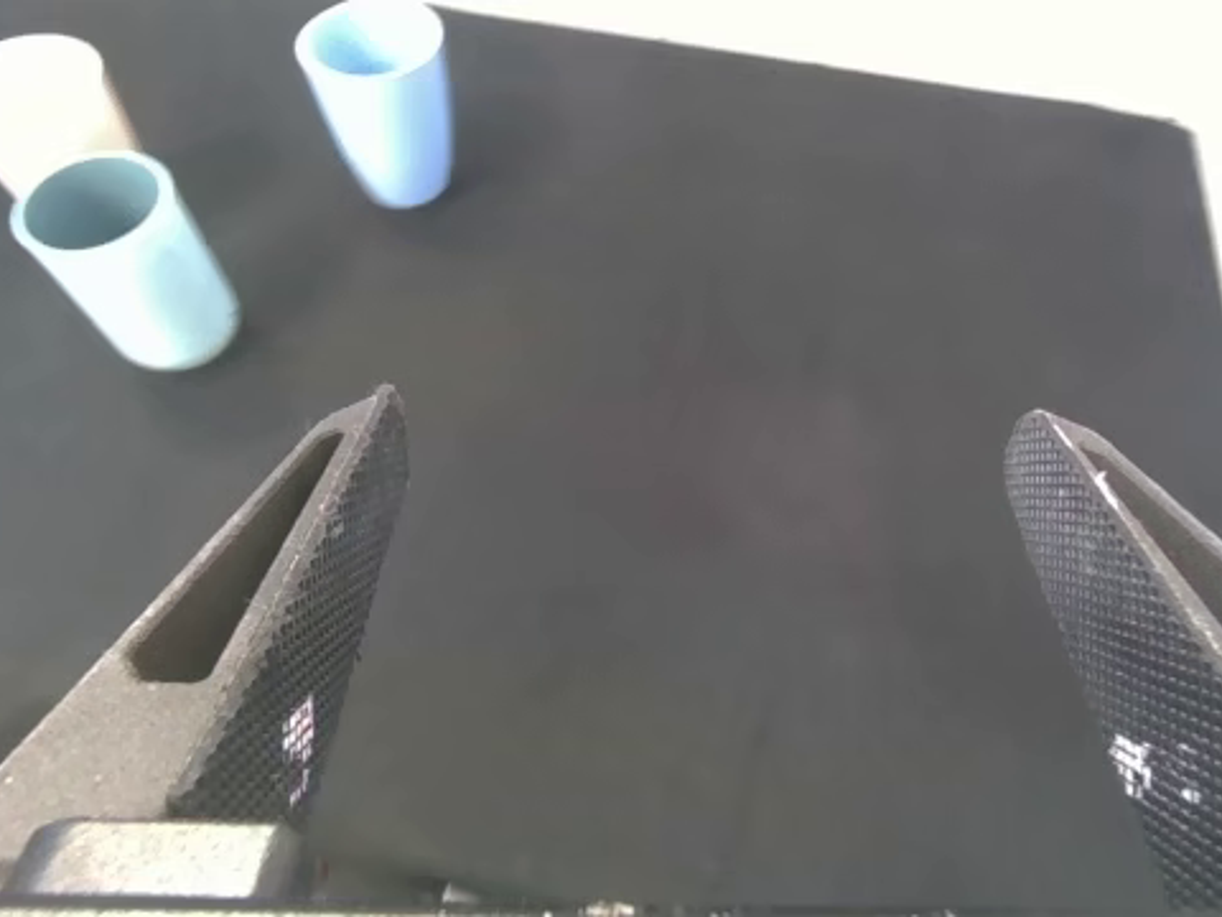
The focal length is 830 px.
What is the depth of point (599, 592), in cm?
40.9
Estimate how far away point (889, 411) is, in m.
0.469
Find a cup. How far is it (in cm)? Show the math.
Location: (113, 187)
Edge pixels: (82, 308), (186, 214)
Apparent size = √((186 - 82)² + (308 - 214)²) = 140 px
Real size ≈ 7.4 cm
Depth = focal length · real size / apparent size = 830 · 7.4 / 140 = 43.9 cm
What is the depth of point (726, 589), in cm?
41.1
